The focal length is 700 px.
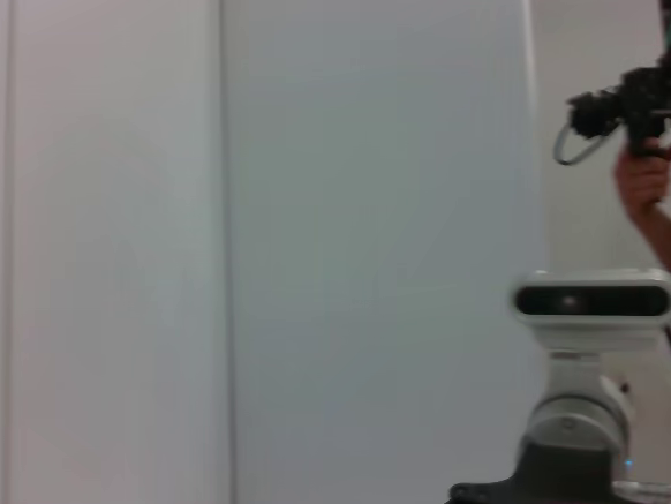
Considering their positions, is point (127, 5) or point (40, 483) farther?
point (127, 5)

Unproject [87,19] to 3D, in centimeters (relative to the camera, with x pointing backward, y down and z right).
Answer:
(-68.6, -22.7, -24.1)

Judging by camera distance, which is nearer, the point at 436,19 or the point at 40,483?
the point at 40,483

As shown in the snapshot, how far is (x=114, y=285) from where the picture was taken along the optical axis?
67.2 cm

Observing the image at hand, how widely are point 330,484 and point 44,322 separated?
40.8cm

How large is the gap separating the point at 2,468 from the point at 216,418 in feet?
1.07

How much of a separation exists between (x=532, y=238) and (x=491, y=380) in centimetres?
16.4

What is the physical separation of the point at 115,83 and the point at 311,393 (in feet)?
1.36

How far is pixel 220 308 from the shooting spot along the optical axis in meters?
0.86

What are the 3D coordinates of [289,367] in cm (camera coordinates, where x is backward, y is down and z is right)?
(-85.5, 14.1, -5.6)

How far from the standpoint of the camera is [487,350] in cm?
78.9

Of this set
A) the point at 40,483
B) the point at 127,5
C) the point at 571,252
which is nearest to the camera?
the point at 40,483

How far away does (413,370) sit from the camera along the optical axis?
2.665 feet

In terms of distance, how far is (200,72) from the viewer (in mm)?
873

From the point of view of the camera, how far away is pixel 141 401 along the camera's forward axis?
68.8cm

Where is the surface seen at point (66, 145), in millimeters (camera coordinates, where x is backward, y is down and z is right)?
(-637, -96, -244)

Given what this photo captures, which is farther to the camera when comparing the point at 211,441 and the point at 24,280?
the point at 211,441

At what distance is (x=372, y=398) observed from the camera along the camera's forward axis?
0.82 meters

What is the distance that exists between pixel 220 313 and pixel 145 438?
0.21 metres

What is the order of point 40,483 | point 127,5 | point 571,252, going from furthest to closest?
point 571,252 → point 127,5 → point 40,483

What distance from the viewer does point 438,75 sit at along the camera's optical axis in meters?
0.84

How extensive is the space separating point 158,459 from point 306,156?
40.1 cm

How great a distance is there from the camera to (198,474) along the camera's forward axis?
0.77 meters
